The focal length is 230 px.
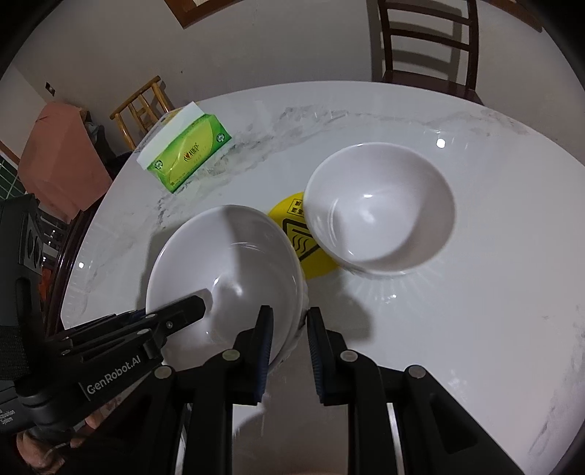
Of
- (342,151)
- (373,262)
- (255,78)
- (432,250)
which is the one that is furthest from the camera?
(255,78)

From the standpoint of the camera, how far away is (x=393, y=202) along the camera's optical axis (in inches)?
7.84

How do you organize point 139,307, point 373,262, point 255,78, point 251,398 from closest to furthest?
point 251,398 → point 373,262 → point 139,307 → point 255,78

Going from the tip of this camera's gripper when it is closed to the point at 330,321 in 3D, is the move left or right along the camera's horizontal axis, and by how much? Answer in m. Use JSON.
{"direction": "right", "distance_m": 0.034}

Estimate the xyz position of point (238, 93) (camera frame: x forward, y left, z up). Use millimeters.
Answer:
(413, 116, 367)

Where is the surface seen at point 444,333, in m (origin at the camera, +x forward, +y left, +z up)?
(0.146, -0.131, -0.067)

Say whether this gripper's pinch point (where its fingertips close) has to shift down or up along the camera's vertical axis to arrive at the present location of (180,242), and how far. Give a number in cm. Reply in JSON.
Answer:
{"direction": "up", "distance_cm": 4.4}

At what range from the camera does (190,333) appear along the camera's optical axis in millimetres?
152

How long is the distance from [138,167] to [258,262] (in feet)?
1.585

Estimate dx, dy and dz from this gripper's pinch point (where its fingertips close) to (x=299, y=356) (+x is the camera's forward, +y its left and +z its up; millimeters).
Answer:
(49, -8, -52)

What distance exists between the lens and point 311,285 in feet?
0.654

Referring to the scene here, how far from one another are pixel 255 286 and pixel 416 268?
0.379 feet

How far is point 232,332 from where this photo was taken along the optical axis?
0.165 meters

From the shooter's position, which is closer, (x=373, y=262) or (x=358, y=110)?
(x=373, y=262)

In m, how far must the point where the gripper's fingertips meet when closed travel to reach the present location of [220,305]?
0.072

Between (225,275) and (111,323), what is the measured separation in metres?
0.103

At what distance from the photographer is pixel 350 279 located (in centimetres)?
19.1

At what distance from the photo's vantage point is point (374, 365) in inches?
2.74

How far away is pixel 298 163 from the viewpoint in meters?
0.262

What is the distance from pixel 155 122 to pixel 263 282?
1378 mm

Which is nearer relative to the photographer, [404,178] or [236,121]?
[404,178]

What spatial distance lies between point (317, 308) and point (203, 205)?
9.28 inches

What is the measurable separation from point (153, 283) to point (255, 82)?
1118mm

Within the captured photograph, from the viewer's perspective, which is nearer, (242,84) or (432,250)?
(432,250)

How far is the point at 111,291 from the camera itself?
29.4cm

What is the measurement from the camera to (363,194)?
20.1cm

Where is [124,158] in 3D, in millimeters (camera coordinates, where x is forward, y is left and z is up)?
(1817, 1798, 1039)
